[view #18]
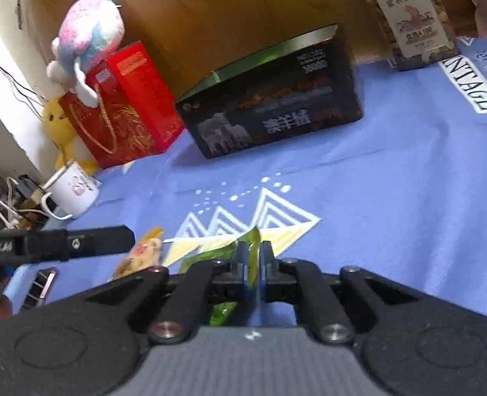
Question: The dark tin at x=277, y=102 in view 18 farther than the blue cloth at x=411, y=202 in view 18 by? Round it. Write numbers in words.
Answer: twelve centimetres

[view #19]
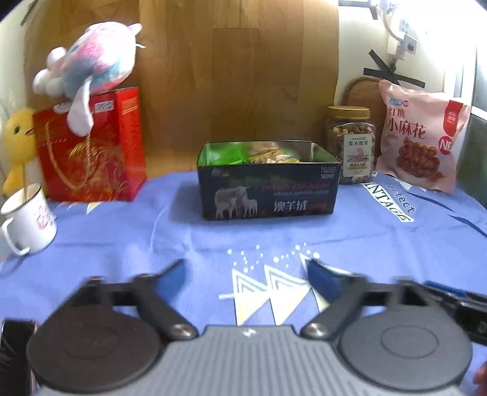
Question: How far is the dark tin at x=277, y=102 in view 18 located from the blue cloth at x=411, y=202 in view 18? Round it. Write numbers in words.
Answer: seventeen centimetres

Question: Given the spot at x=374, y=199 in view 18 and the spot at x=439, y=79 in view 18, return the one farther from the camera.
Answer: the spot at x=439, y=79 in view 18

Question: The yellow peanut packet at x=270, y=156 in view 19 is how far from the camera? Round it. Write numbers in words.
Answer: forty-two centimetres

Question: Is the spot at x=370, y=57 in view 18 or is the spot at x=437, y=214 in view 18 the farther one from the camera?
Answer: the spot at x=370, y=57 in view 18

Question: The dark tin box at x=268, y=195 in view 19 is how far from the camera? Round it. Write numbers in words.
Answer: thirty-two centimetres

